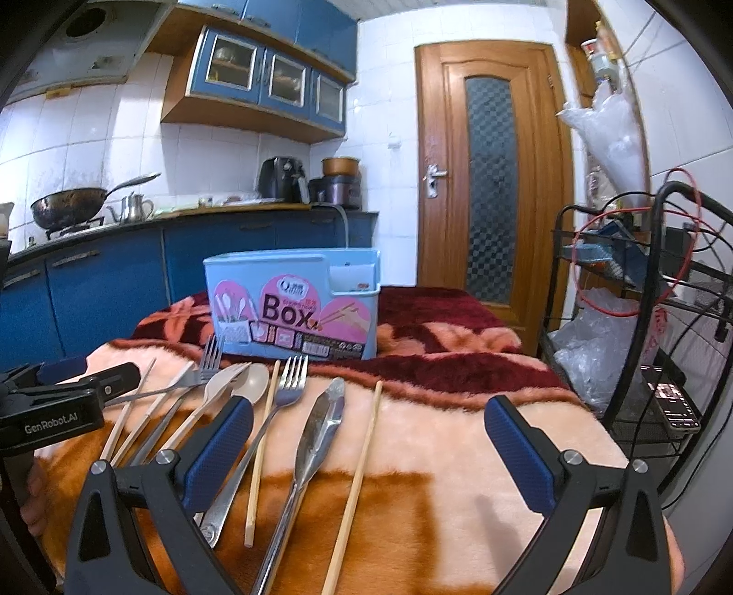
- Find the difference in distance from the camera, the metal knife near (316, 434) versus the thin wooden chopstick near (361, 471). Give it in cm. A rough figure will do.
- About 3 centimeters
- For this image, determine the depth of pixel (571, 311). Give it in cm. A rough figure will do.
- About 120 centimeters
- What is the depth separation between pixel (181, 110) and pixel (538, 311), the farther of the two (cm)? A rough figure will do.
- About 53 centimeters
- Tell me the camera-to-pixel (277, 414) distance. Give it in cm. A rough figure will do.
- About 19 centimeters
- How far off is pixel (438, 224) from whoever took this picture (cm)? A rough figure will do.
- About 139 centimeters
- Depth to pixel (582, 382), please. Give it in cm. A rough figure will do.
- About 29 centimeters
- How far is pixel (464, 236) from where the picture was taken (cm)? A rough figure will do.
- About 135 centimeters
